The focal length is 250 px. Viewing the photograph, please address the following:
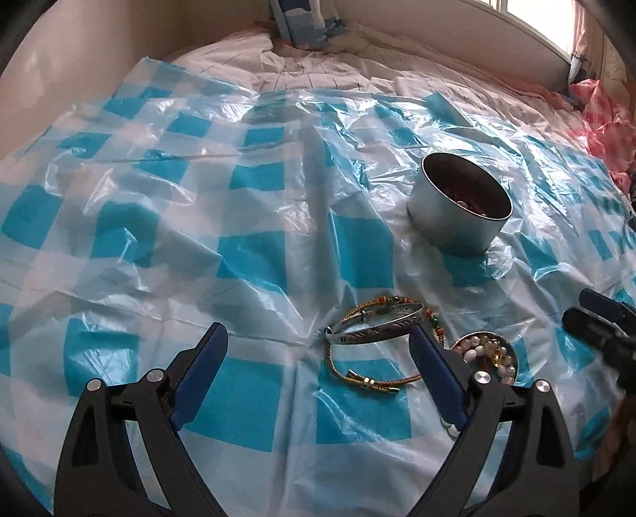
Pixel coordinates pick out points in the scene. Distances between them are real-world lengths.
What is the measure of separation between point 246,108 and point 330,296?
0.370 m

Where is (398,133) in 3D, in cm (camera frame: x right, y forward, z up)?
(12.3, 31.7, 18.7)

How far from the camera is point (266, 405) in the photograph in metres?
0.119

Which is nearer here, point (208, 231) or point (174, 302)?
point (174, 302)

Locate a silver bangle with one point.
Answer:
(377, 329)

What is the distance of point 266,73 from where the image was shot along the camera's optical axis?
47.6cm

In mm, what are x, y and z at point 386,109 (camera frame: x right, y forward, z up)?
(131, 380, 276)

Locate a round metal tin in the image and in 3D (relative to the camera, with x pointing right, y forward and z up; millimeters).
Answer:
(448, 211), at (103, 169, 37)

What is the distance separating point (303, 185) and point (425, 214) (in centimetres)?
11.6

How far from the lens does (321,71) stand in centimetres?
50.7

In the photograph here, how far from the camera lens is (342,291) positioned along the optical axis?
15.7 centimetres

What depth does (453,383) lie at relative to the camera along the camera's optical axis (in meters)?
0.066

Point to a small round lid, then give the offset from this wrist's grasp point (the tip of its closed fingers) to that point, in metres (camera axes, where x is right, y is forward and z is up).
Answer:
(513, 354), offset (0.147, -0.003, -0.037)

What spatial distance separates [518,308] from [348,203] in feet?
0.564

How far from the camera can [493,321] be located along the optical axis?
0.150 meters

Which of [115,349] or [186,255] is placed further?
[186,255]

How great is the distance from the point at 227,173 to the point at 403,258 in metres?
0.194

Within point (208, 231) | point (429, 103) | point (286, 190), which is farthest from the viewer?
point (429, 103)

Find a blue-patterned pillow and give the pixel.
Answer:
[307, 24]

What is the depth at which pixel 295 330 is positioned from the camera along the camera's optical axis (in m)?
0.146

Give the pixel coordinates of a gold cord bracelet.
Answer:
(367, 381)

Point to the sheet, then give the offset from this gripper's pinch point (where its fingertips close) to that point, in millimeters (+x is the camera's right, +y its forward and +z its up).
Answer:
[258,246], offset (-45, 58, 45)

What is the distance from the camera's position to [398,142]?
298 mm
